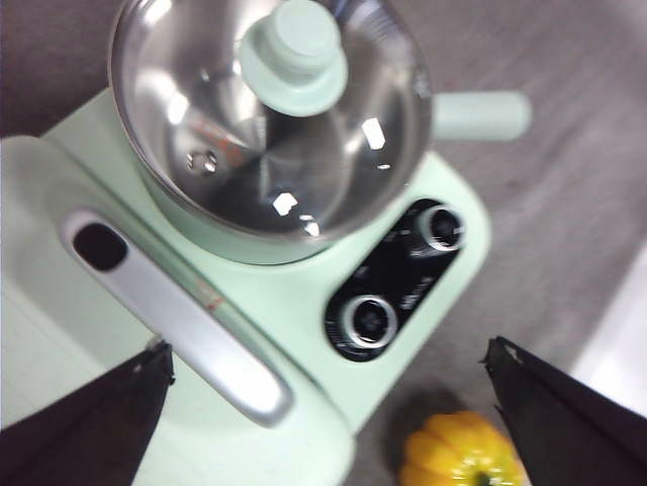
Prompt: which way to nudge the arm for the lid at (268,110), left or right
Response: Left.

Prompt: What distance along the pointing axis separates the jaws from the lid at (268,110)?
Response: 11.5 cm.

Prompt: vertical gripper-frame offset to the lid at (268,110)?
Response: Up 5.4 cm.

